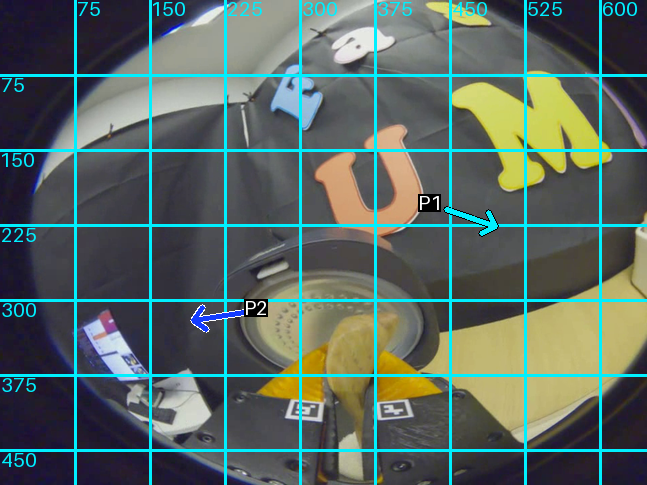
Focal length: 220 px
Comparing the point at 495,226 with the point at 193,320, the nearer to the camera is the point at 495,226.
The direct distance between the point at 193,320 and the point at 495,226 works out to 115.3 centimetres.
